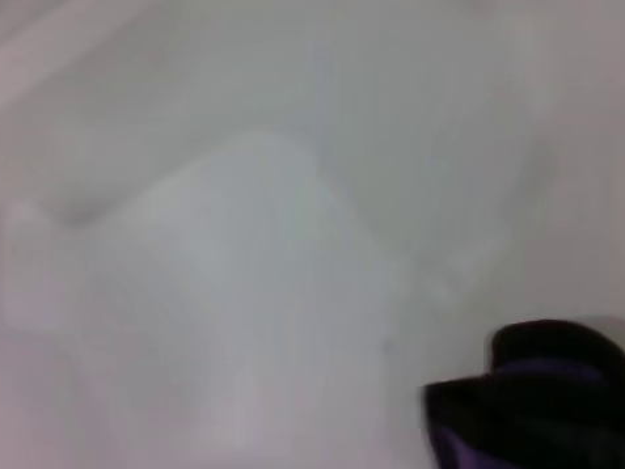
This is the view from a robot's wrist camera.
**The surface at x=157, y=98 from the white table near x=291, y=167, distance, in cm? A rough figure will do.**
6 cm.

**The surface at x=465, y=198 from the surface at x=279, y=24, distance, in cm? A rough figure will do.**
10 cm.

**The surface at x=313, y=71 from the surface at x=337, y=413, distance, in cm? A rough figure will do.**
11 cm.

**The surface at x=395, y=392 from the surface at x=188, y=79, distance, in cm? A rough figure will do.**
14 cm.

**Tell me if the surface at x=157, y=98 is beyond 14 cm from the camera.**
Yes.

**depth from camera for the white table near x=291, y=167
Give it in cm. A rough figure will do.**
26 cm.

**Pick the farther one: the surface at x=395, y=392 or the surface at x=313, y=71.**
The surface at x=313, y=71.

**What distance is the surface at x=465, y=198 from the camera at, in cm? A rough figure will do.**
24 cm.

